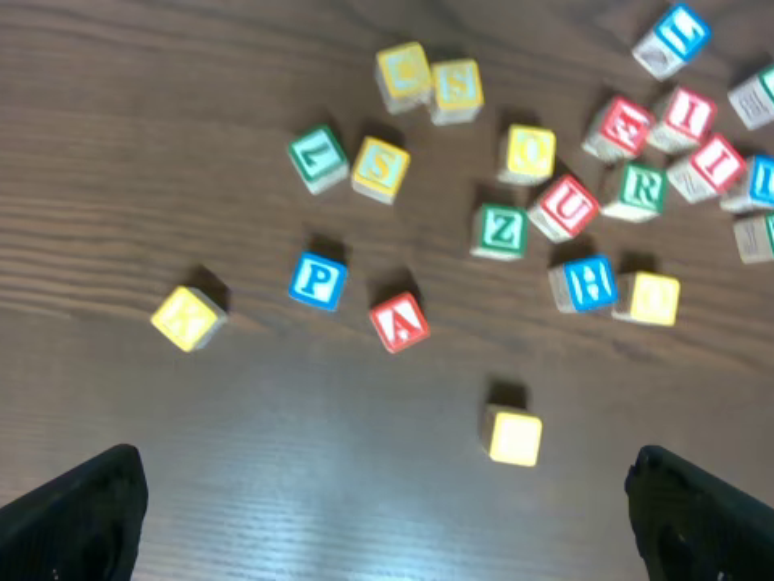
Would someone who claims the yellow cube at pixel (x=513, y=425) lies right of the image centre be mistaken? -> no
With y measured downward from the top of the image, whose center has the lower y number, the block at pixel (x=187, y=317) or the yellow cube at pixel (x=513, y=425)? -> the block
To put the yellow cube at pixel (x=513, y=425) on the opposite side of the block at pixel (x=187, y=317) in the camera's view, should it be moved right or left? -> left
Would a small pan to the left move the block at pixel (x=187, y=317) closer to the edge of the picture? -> no
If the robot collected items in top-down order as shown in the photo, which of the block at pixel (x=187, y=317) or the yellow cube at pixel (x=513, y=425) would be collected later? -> the yellow cube
